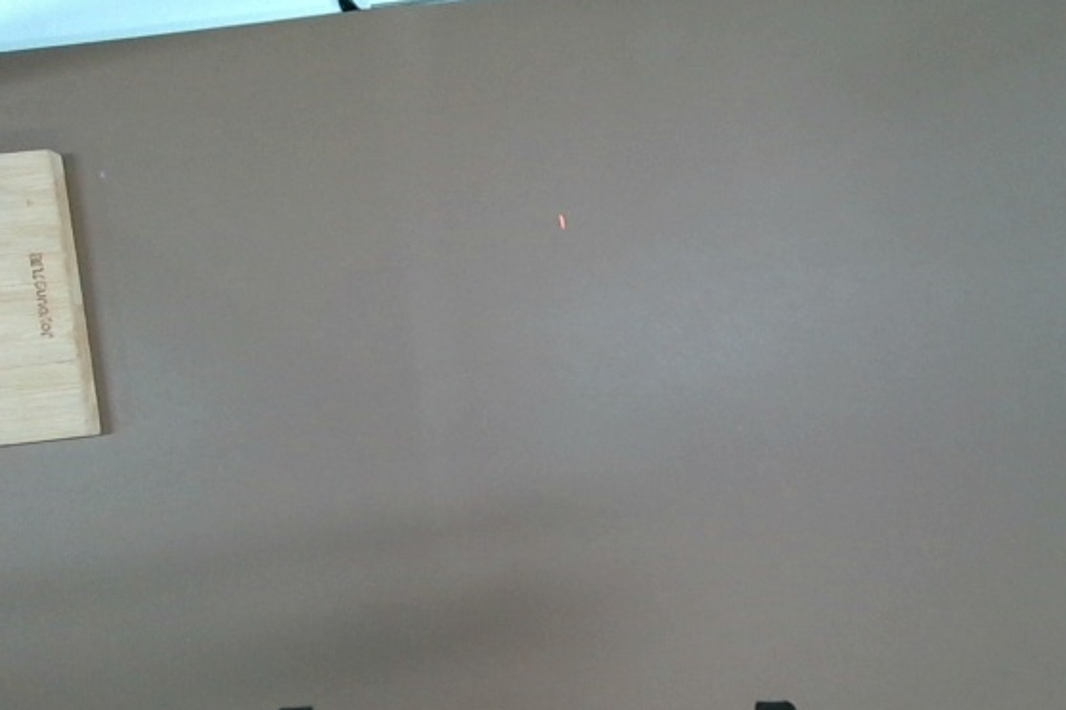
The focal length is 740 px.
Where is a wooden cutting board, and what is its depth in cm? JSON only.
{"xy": [31, 366], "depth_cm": 60.9}
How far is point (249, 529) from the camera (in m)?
0.64
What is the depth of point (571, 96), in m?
0.61
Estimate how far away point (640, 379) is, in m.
0.63
